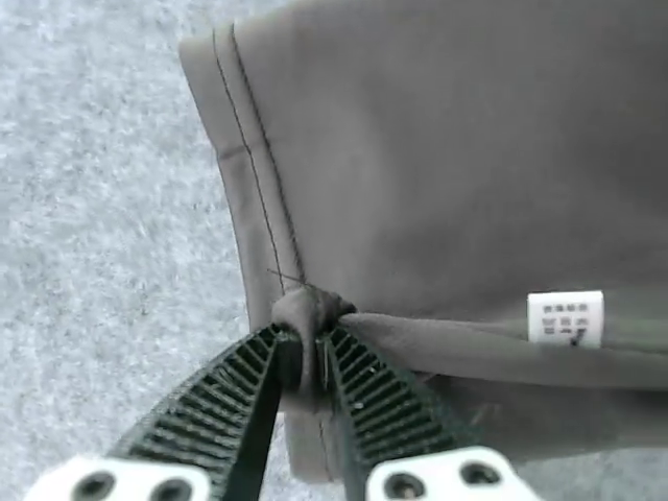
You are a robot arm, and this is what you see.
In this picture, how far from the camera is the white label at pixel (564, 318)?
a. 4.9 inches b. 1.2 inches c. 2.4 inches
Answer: a
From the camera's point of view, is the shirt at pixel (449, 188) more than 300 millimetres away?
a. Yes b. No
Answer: b
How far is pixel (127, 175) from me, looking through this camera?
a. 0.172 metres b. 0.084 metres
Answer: a
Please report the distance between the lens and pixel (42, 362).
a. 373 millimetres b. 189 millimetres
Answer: b
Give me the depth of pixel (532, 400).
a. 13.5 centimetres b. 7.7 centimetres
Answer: a
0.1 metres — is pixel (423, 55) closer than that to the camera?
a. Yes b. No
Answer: b
